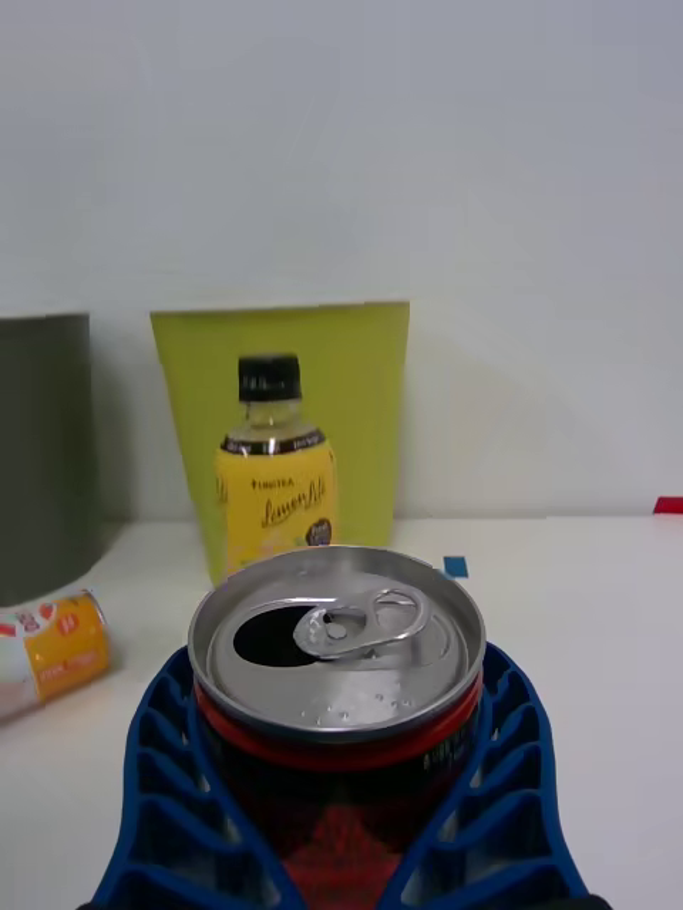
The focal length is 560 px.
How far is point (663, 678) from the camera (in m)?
0.34
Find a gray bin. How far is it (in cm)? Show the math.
Pixel: (49, 475)
Endpoints: (50, 316), (50, 589)
Size in pixels = 589 - 316 = 273 px
Physical size ~ 22.6 cm
Distance = focal length * physical size / size in pixels = 560 * 22.6 / 273 = 46.4 cm
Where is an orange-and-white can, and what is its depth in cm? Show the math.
Pixel: (43, 651)
Endpoints: (37, 606), (59, 695)
Size in pixels = sqrt((59 - 37)**2 + (695 - 606)**2) = 92 px
Physical size ~ 5.5 cm
Distance = focal length * physical size / size in pixels = 560 * 5.5 / 92 = 33.5 cm
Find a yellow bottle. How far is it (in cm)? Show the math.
Pixel: (273, 481)
Endpoints: (215, 467), (334, 456)
Size in pixels = sqrt((334 - 215)**2 + (467 - 456)**2) = 120 px
Physical size ~ 5.9 cm
Distance = focal length * physical size / size in pixels = 560 * 5.9 / 120 = 27.5 cm
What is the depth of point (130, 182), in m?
0.49
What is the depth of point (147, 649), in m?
0.39
